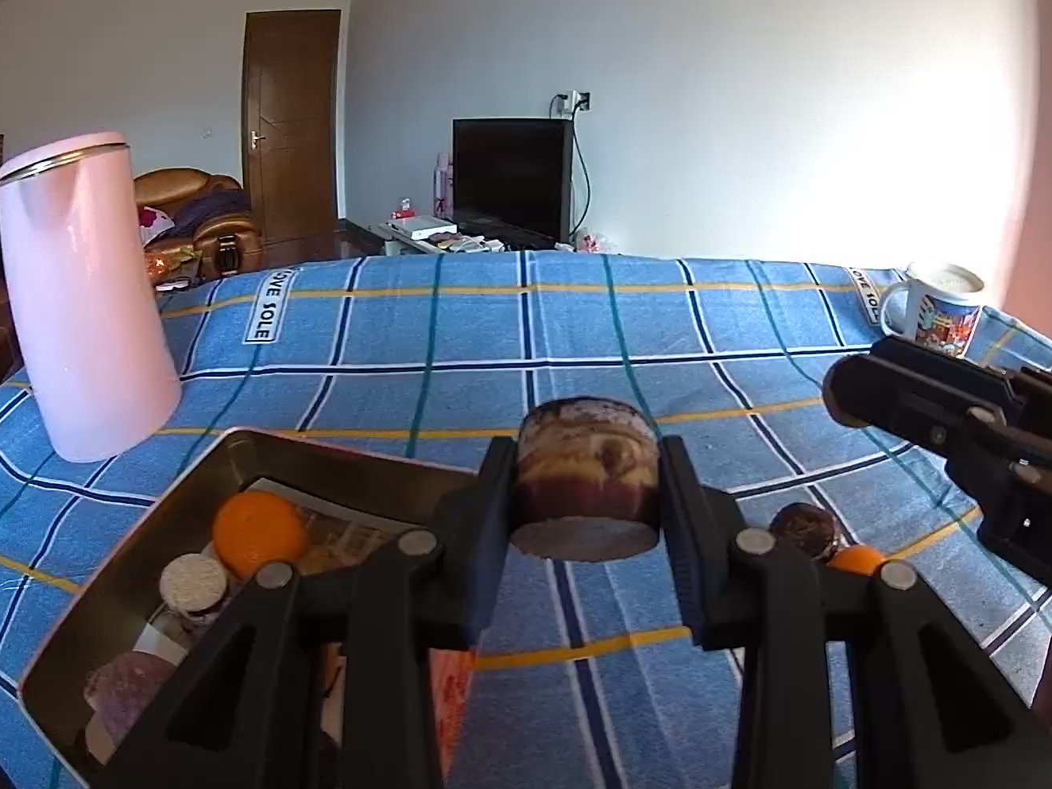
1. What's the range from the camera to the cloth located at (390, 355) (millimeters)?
It's 358 mm away.
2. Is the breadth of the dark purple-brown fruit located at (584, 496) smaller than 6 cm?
Yes.
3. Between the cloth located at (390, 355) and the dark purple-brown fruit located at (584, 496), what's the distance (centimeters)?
Roughly 30.6 cm in a straight line.
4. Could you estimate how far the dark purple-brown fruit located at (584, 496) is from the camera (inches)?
Somewhere near 3.7 in.
